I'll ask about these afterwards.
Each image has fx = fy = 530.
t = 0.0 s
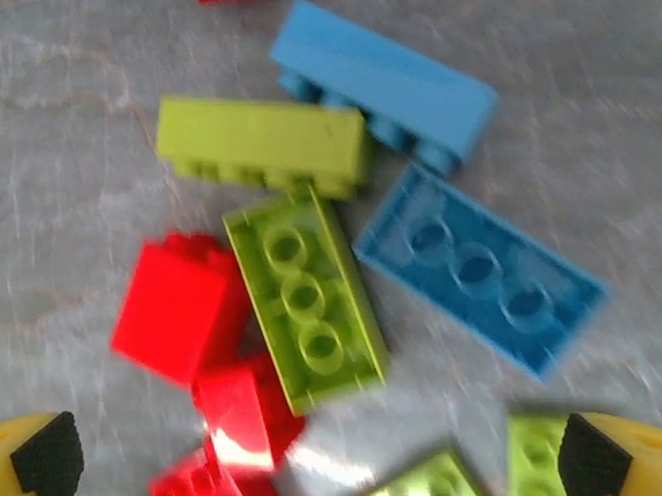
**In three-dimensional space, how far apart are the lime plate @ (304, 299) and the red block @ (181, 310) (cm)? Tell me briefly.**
The distance is about 3.9 cm.

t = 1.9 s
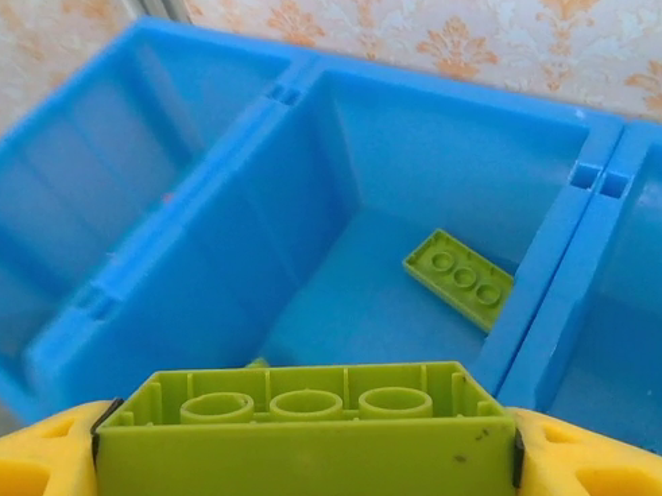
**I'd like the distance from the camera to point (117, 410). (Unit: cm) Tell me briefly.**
It's 8.6 cm away.

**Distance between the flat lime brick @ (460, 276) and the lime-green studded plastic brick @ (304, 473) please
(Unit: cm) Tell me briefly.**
The distance is about 23.9 cm.

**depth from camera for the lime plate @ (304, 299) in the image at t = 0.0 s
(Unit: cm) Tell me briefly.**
Close to 16.7 cm.

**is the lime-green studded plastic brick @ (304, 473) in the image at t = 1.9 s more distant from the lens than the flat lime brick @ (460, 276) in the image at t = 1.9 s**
Nope

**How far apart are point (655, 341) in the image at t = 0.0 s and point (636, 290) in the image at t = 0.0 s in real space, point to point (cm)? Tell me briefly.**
Looks like 1.6 cm.

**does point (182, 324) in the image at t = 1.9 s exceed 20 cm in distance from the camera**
Yep

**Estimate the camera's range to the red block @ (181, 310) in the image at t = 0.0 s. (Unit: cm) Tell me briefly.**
That's 16.3 cm.

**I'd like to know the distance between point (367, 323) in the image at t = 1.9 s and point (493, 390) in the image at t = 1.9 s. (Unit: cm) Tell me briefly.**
Straight line: 14.6 cm.

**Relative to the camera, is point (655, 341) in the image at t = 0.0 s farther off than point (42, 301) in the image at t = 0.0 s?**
Nope

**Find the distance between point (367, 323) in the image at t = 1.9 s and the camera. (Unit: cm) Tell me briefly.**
Roughly 30.6 cm from the viewpoint.

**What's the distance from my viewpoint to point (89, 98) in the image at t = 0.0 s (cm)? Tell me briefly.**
About 20.4 cm.

